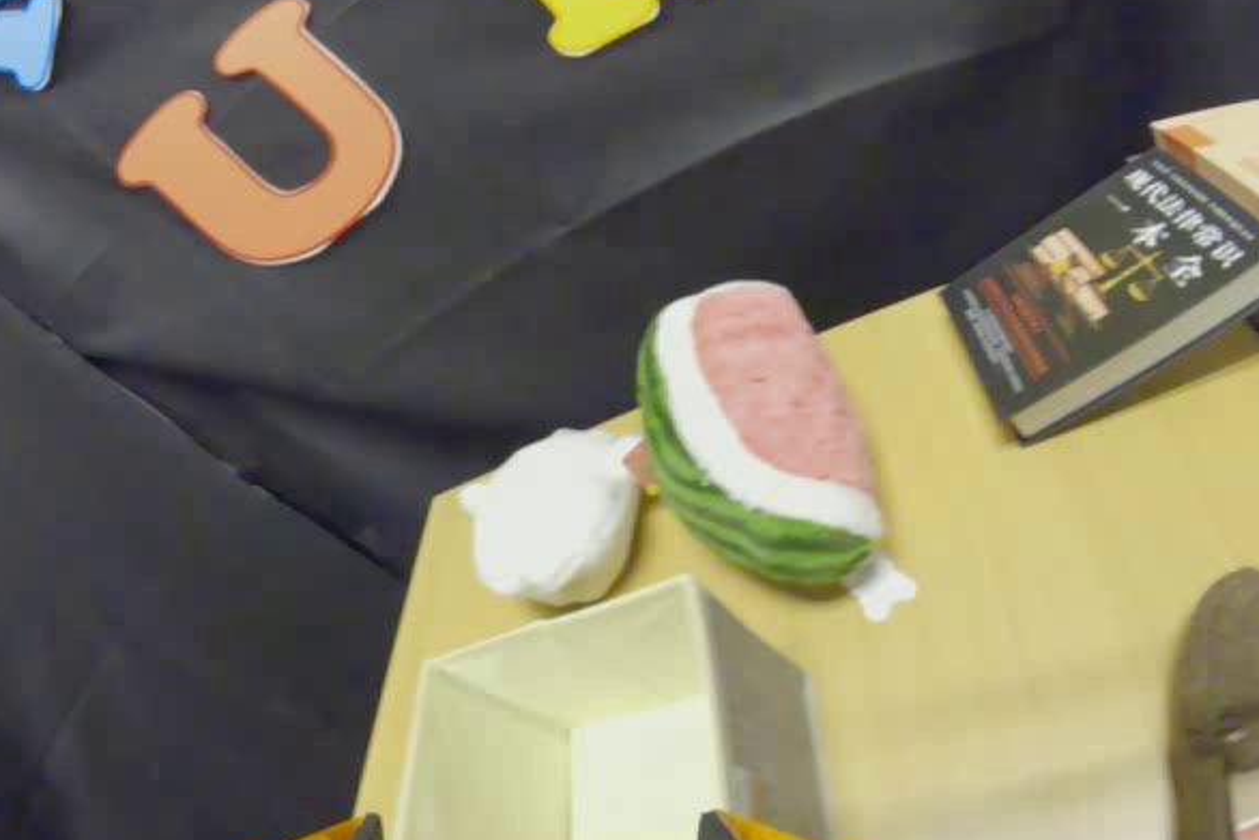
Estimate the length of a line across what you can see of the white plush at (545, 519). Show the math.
Real size: about 14.6 cm
Edge pixels: (469, 519), (639, 519)
Size in pixels = 639 - 469 = 170 px
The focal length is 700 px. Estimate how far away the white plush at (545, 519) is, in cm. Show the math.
Depth = focal length * real size / size in pixels = 700 * 14.6 / 170 = 60.1 cm
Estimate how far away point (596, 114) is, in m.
0.575
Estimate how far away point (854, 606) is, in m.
0.442
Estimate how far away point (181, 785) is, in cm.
78.7
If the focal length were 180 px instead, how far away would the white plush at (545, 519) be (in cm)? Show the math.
Depth = focal length * real size / size in pixels = 180 * 14.6 / 170 = 15.5 cm
